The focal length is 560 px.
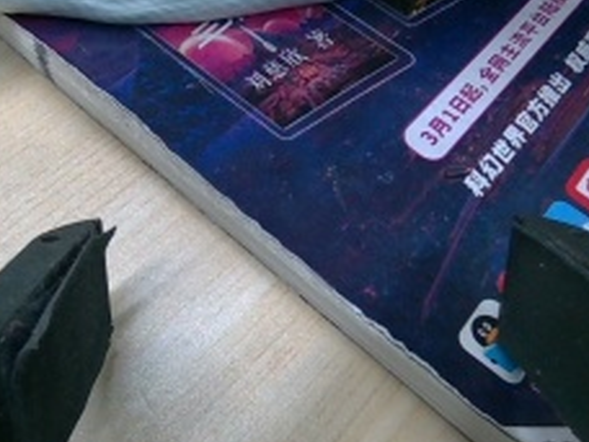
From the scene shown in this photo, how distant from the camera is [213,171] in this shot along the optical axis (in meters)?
0.117

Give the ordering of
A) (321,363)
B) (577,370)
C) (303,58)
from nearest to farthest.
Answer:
(577,370) < (321,363) < (303,58)

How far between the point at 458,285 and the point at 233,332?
4.5 cm

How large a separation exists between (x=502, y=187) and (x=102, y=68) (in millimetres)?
94

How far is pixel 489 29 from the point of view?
0.150m

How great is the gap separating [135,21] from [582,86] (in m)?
0.112

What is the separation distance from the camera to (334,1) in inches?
5.79

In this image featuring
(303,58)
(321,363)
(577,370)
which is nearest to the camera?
(577,370)

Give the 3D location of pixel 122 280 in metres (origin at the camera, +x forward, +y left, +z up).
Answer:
(0.112, 0.035, -0.012)

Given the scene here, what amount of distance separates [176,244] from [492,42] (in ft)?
0.316

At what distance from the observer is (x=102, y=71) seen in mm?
125

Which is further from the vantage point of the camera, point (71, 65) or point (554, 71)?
point (554, 71)

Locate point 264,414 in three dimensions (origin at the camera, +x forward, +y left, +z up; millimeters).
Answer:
(105, 6, -36)

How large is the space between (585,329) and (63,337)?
0.067 m

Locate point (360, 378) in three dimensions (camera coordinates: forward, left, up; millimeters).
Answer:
(110, -13, -31)

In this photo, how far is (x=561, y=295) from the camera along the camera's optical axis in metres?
0.078

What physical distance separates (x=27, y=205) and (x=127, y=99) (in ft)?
0.104

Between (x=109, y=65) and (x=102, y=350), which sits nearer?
(x=102, y=350)

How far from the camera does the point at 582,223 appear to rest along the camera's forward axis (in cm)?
11.6

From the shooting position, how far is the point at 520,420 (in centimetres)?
10.0

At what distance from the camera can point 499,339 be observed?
10.1 centimetres

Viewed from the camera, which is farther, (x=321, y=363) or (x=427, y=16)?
(x=427, y=16)

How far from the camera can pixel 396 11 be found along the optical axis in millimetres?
148
